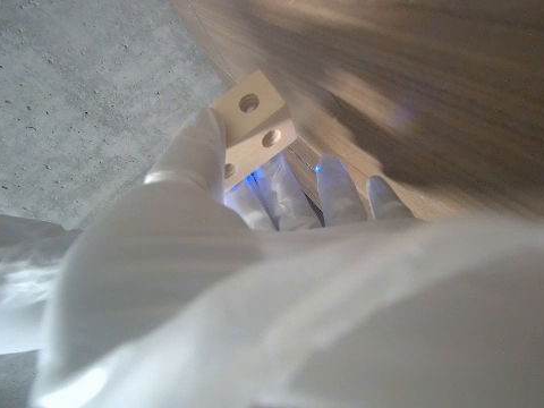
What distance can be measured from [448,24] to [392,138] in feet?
0.255

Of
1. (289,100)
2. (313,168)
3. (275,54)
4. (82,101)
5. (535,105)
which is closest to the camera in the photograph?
(535,105)

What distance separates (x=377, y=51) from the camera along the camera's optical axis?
11.9 centimetres

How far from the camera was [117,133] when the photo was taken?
706mm

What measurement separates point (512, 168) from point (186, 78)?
0.756 m

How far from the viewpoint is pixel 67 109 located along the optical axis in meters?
0.635

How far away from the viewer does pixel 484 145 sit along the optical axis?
9.6 centimetres

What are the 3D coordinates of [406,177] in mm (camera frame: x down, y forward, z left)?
(-17, 169, -95)

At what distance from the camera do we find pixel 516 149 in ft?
0.277

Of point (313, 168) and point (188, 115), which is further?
point (188, 115)

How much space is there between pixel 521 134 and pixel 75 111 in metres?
0.796

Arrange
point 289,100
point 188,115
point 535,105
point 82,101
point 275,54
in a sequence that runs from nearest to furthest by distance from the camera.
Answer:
point 535,105
point 275,54
point 289,100
point 82,101
point 188,115

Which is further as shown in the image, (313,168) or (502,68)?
(313,168)

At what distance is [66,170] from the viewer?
2.299 ft

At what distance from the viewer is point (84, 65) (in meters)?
0.606

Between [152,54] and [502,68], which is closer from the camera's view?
[502,68]

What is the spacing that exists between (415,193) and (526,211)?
76mm

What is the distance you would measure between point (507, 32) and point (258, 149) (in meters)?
0.111

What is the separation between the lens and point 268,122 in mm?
139

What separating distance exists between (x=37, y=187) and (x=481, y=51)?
892mm

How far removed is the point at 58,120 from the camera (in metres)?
0.639

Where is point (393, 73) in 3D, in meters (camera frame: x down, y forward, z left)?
(-0.058, 0.118, -0.059)

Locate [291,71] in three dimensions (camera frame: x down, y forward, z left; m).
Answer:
(-0.111, 0.234, -0.020)
